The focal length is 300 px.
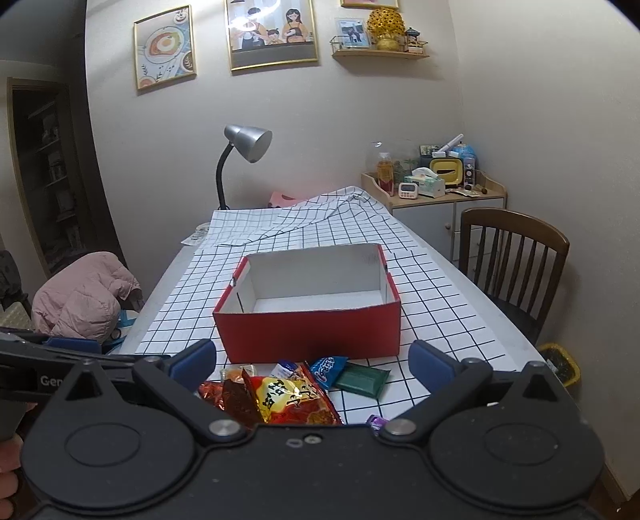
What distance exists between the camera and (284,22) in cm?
97.7

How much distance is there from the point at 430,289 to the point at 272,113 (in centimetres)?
103.7

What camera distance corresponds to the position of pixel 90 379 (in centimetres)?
6.7

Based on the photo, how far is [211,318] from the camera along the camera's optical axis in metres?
0.62

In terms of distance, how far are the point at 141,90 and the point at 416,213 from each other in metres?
1.36

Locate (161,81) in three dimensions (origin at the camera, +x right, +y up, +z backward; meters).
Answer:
(-0.692, 0.866, -1.012)

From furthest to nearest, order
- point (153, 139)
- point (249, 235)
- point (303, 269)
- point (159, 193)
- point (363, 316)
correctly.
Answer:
1. point (159, 193)
2. point (153, 139)
3. point (249, 235)
4. point (303, 269)
5. point (363, 316)

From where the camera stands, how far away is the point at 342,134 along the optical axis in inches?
49.89

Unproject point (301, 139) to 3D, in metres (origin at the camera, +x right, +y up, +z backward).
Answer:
(-0.060, 0.604, -1.257)

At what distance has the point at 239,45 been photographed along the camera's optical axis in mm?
1005

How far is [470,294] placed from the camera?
1.885 feet

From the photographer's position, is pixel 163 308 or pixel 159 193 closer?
pixel 163 308

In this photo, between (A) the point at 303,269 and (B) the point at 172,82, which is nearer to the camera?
(A) the point at 303,269

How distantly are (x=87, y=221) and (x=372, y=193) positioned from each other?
9.041 ft

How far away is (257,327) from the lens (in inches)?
17.21

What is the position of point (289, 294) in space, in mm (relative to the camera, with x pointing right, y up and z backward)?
(-55, -48, -654)

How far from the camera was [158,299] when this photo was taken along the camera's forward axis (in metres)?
0.71

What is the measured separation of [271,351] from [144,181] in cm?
120.1

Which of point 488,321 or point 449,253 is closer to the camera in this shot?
point 488,321

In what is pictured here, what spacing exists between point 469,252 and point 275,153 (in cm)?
95.8

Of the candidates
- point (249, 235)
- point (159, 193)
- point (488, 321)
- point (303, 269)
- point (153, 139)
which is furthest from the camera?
point (159, 193)

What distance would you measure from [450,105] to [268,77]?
3.009 ft

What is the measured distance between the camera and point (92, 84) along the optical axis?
929mm
